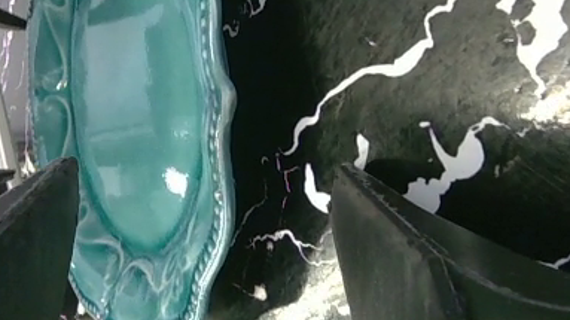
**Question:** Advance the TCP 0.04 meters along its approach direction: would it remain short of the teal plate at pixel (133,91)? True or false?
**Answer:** true

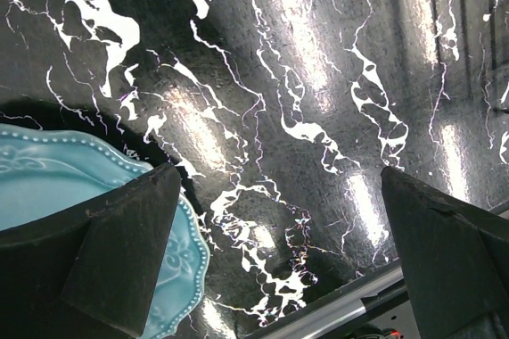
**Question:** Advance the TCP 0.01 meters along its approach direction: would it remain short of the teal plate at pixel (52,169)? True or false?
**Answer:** true

